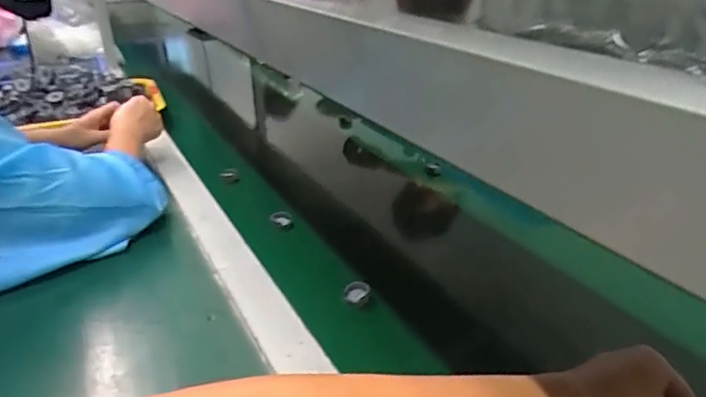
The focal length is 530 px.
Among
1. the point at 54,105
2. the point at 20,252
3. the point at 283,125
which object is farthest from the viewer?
the point at 283,125

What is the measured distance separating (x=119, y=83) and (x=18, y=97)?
236mm

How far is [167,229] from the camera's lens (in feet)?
2.312

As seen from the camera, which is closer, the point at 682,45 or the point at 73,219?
the point at 682,45

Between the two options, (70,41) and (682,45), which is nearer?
(682,45)

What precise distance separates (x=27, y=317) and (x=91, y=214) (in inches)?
5.19

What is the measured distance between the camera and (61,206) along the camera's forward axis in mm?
620

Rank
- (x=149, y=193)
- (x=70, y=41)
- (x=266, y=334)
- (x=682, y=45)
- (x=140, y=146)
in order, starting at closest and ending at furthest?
1. (x=682, y=45)
2. (x=266, y=334)
3. (x=149, y=193)
4. (x=140, y=146)
5. (x=70, y=41)

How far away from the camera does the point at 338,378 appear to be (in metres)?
0.303

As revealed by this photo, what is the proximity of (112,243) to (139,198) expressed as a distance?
0.223 feet

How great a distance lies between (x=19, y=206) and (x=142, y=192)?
147 millimetres

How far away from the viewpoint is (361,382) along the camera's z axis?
0.303 metres

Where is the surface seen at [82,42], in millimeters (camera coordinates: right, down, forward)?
(-979, -563, 1930)

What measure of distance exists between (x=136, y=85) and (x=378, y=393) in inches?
48.03

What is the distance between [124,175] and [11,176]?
0.136 meters

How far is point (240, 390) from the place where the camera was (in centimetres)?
27.7

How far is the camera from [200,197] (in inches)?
32.43

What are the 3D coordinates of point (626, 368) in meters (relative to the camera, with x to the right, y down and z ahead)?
(0.183, 0.114, 0.358)

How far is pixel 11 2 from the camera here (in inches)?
29.86

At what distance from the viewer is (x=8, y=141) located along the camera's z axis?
602 millimetres

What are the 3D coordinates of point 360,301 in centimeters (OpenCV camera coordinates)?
(0.9, 11.3, 58.3)

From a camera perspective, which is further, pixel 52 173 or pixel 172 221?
pixel 172 221

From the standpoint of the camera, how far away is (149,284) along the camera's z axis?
634mm
